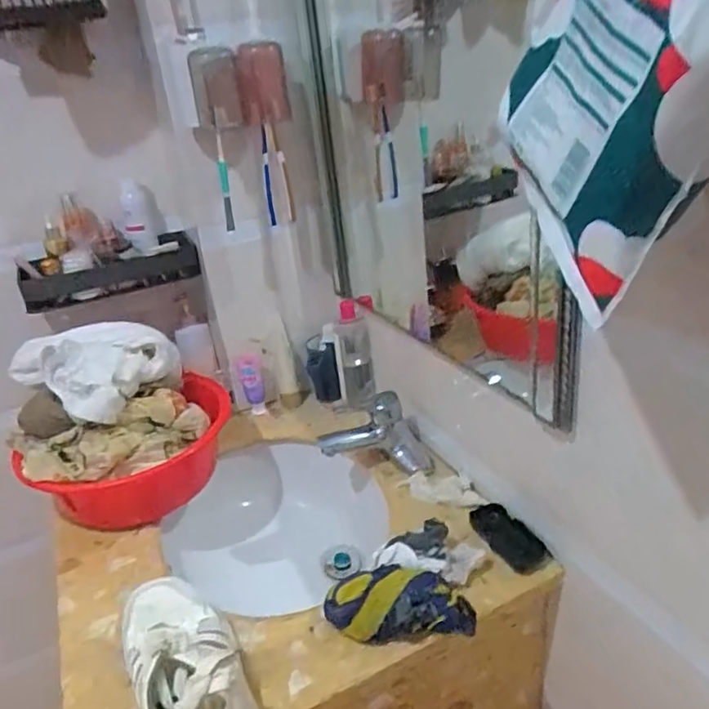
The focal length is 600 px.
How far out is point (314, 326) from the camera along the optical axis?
3.858ft

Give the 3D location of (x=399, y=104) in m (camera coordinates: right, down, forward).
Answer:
(0.076, -0.430, 1.025)

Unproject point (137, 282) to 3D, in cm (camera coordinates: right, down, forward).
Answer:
(-37.4, -12.5, 103.0)

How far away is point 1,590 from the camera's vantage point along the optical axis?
1330mm

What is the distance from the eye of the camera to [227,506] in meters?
1.042

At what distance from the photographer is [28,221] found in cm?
117.9

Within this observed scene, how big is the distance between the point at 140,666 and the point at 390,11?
1.030m

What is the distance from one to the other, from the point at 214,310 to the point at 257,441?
0.852 ft

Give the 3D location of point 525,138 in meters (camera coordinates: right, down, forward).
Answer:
(0.113, -0.142, 0.394)

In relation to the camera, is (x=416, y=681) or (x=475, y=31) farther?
(x=475, y=31)

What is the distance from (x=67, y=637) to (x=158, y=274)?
1.858 feet

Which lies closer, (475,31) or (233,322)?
(233,322)

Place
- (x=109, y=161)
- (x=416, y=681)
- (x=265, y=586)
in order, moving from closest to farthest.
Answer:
(x=416, y=681) → (x=265, y=586) → (x=109, y=161)

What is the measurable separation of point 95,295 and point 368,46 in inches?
24.57

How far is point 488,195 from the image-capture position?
1327 mm

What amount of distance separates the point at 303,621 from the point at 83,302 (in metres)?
0.652

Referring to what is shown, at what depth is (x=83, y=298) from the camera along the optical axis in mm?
1013

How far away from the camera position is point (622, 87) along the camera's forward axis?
0.316m

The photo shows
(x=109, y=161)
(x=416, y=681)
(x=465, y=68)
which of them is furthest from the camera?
(x=465, y=68)

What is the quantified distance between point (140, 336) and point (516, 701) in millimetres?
768

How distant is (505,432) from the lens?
95.5 cm

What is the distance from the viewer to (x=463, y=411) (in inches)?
38.92

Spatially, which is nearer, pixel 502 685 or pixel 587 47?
pixel 587 47
